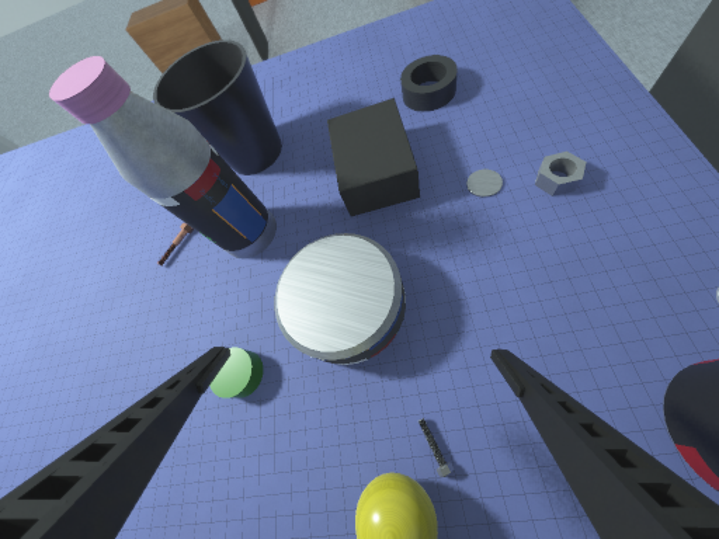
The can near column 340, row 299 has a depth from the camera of 0.182 meters.
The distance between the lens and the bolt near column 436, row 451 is 0.165 meters.
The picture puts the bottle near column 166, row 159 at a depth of 0.163 meters.
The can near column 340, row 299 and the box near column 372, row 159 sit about 0.110 meters from each other.
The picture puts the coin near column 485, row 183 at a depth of 0.228 meters.
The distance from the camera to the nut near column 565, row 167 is 0.214 meters.
